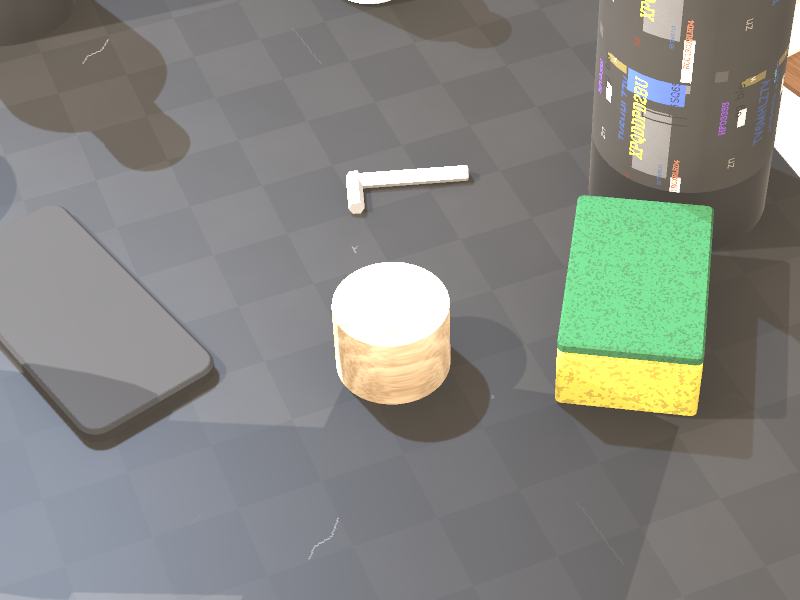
[request] Depth ordering question: the sponge @ x=635, y=306 in front of the surface at x=297, y=170 relative to the camera?
[reply] Yes.
[request] Depth ordering question: the surface at x=784, y=149 in front of the cylinder @ x=391, y=332 relative to the camera?
[reply] No.
[request] Depth ordering question: the hex key @ x=398, y=179 in front of the surface at x=122, y=494 relative to the camera?
[reply] No.
[request] Guess how far the phone @ x=90, y=328 is from the lens. (in centimeters)
[reply] Approx. 85.6cm.
[request] Find the real distance, not the image one, between the phone @ x=90, y=328 and the hex key @ x=398, y=179. (in centimeters)
[reply] Approx. 17.6cm.
[request] Could you estimate how far the surface at x=740, y=422 is from the camera in centimeters?
[reply] Approx. 81.5cm.
[request] In this photo, does the surface at x=710, y=203 lie less than 200cm from the point the shot was taken from?
[reply] Yes.
